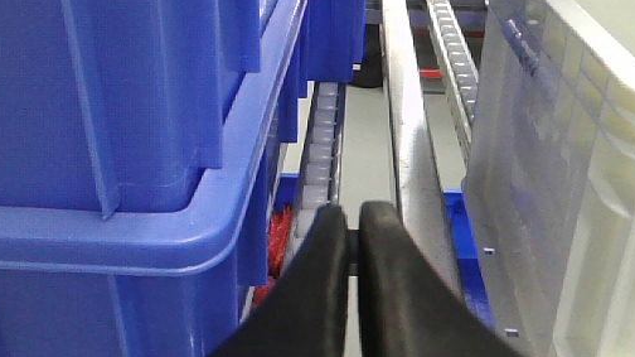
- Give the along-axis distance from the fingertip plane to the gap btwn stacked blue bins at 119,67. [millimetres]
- 102 mm
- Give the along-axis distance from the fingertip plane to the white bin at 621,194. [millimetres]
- 107 mm
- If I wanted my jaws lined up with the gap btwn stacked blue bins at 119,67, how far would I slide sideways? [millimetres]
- 78 mm to the left
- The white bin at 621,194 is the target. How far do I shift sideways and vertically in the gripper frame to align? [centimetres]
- 10.5 cm to the right, then 5.4 cm down
